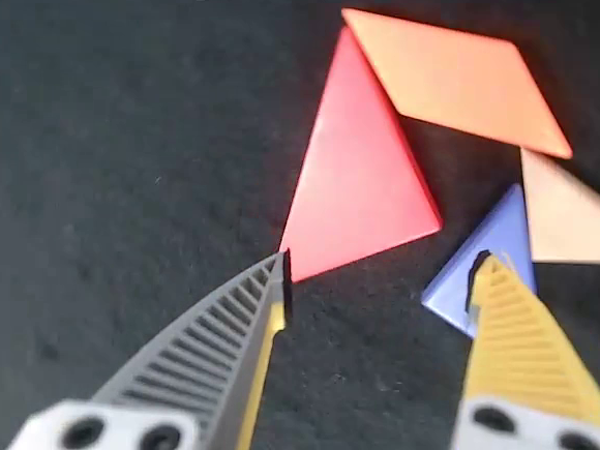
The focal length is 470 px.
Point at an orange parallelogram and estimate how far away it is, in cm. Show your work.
Position in the image: (454, 78)
Endpoints: (445, 126), (470, 33)
Apparent size = √((470 − 445)² + (126 − 33)²) = 96 px
Actual size ≈ 2.6 cm
Distance from the camera = focal length × actual size / apparent size = 470 × 2.6 / 96 = 12.7 cm
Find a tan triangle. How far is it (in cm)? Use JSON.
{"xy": [578, 222], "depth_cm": 13.2}
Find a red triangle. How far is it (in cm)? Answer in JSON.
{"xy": [356, 175], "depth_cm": 15.5}
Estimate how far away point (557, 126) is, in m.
0.130
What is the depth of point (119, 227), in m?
0.203
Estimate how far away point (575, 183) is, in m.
0.132
